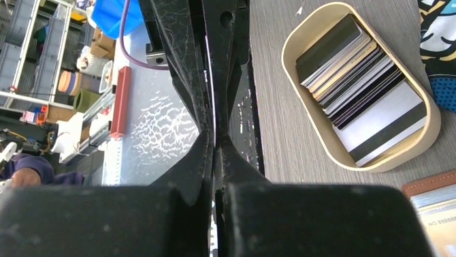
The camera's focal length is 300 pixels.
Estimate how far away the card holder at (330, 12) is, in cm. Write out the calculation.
True size ≈ 19.1 cm
Opposite edges: (296, 28), (408, 160)
Size in pixels = sqrt((408 - 296)^2 + (160 - 28)^2) = 173 px
Depth = focal length * true size / size in pixels = 300 * 19.1 / 173 = 33.1 cm
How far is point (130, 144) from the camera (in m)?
0.74
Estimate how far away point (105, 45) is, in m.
3.40
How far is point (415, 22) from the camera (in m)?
0.30
